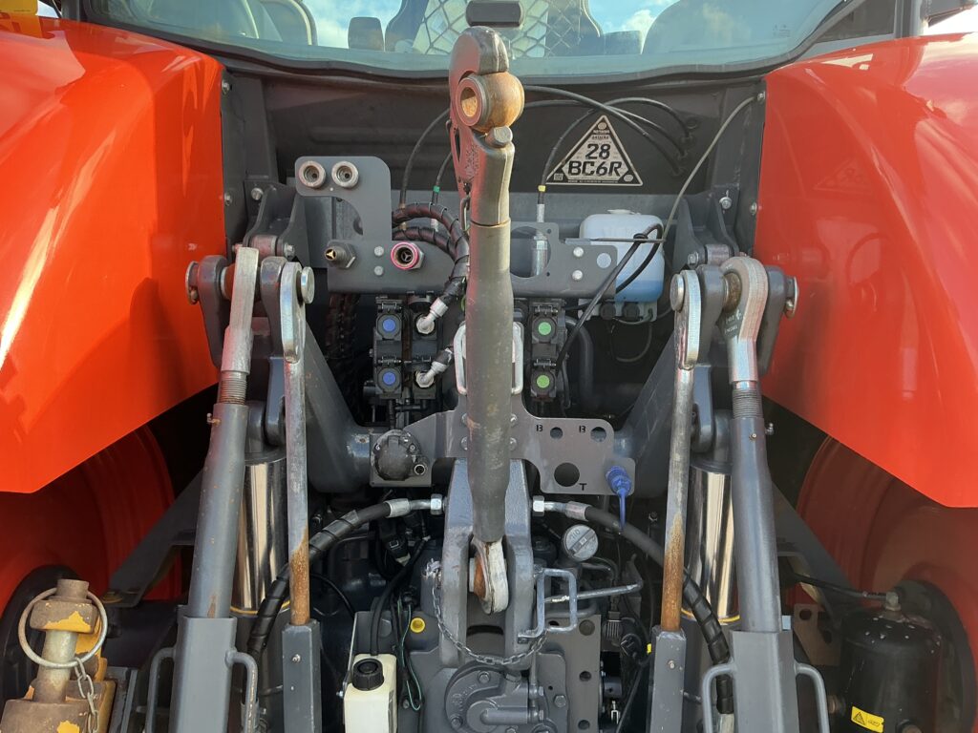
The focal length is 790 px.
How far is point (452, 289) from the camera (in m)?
1.164
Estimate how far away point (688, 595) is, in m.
1.070
